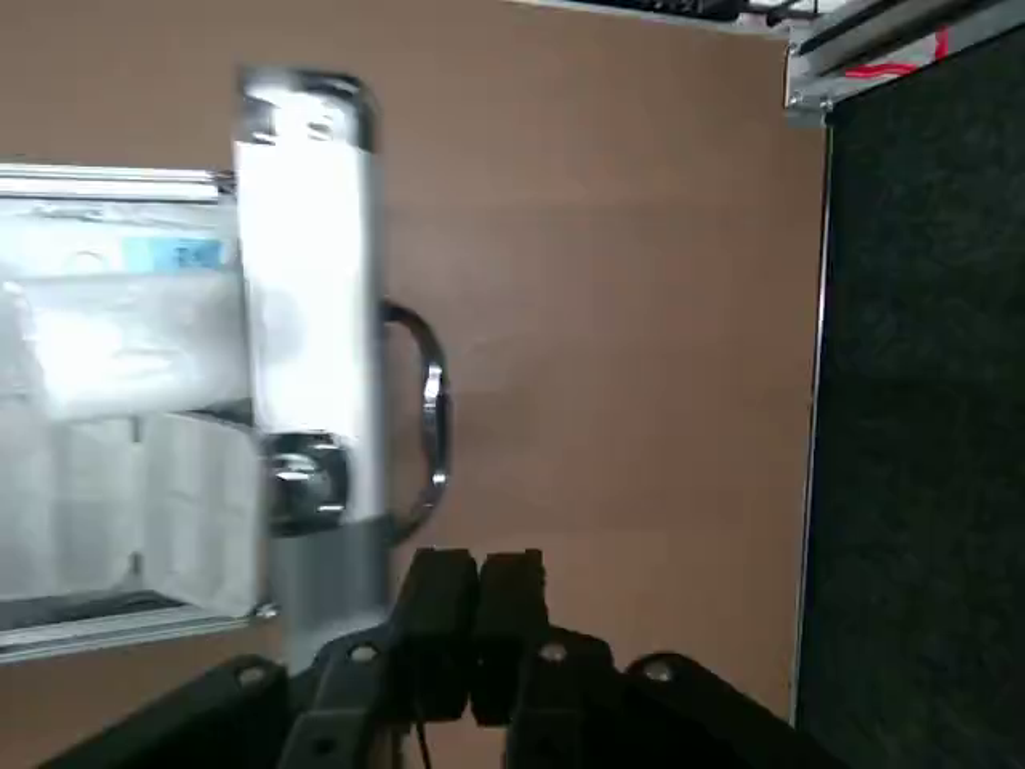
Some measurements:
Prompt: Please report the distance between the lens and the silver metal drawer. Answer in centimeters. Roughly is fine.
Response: 18

